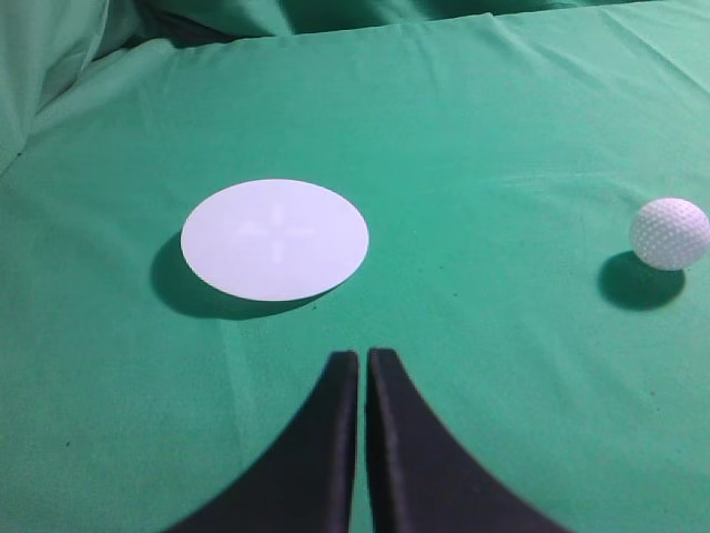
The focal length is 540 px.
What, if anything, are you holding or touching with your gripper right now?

My gripper isn't holding anything.

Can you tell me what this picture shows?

It shows a flat white disc like a plate and a pale textured ball on a green cloth, with dark gripper fingers at the bottom edge.

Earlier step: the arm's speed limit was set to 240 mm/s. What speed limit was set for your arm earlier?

240 mm/s

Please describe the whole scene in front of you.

A green cloth covers the surface and fills most of the view. A smooth white round plate-like disc lies to the left, and a pale, bumpy ball sits near the right edge, each with a dark shadow beside it. Two dark, pointed gripper fingers reach in from the bottom.

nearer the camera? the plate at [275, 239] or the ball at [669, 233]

The closer one is the ball.

